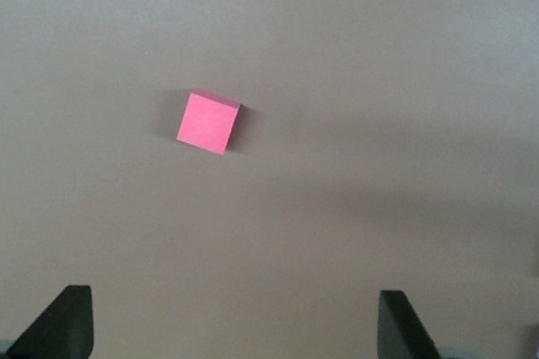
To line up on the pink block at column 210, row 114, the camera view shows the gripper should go up.
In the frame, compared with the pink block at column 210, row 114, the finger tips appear lower.
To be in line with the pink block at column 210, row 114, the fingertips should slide 2 inches to the left.
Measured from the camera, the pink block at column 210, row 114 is 23 inches away.
